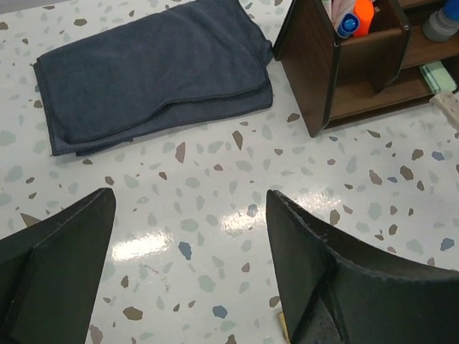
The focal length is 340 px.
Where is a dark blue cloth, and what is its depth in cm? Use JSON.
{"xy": [183, 65], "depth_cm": 44.8}
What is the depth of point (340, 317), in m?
0.070
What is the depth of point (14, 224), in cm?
38.7
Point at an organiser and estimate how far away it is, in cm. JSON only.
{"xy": [345, 80], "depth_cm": 40.1}
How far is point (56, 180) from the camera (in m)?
0.406
